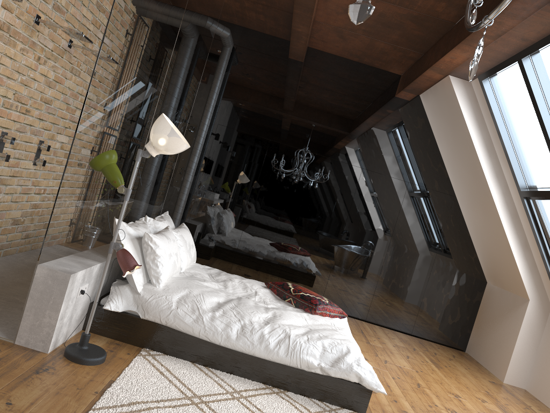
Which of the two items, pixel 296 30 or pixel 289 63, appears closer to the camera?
pixel 296 30

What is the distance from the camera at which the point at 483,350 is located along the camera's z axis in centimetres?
614

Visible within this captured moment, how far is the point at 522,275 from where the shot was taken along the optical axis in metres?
5.46

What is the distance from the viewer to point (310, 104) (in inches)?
256

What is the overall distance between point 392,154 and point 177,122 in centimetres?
301

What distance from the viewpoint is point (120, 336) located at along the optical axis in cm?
335

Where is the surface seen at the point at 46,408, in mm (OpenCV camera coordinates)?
(-1096, 972, 2289)

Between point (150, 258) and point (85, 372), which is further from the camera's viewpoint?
point (150, 258)

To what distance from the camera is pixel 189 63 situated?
4886 millimetres

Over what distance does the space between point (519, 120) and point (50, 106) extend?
464 cm

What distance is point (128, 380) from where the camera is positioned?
2.79 metres

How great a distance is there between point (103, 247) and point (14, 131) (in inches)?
51.4

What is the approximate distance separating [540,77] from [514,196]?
1.56 meters

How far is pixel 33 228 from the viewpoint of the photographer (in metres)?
4.92

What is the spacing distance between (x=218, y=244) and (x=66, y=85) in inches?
111

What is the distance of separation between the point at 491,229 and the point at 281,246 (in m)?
2.67

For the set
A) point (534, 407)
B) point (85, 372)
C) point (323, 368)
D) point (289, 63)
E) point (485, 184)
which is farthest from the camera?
point (289, 63)

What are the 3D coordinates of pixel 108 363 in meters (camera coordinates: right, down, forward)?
(-1.03, 0.97, 2.96)

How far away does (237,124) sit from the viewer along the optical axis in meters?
6.51

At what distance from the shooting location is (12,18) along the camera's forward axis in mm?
3597

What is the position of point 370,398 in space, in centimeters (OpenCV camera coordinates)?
(67, 135, 336)

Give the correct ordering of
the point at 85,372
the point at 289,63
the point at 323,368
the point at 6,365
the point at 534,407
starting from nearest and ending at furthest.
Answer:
the point at 6,365
the point at 85,372
the point at 323,368
the point at 534,407
the point at 289,63

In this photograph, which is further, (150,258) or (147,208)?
(147,208)
